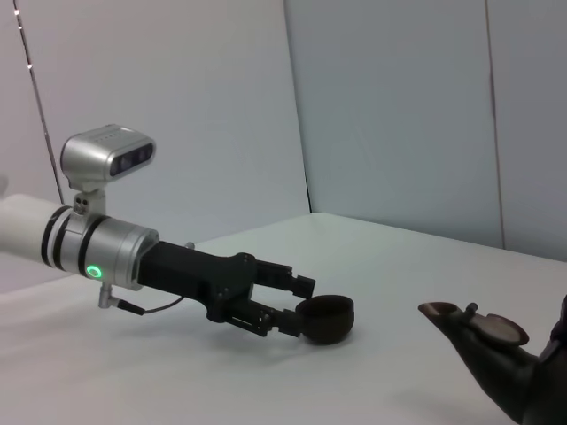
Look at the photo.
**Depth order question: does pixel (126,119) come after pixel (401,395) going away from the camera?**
yes

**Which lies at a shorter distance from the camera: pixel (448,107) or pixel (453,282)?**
pixel (453,282)

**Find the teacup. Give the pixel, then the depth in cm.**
(327,317), 45 cm

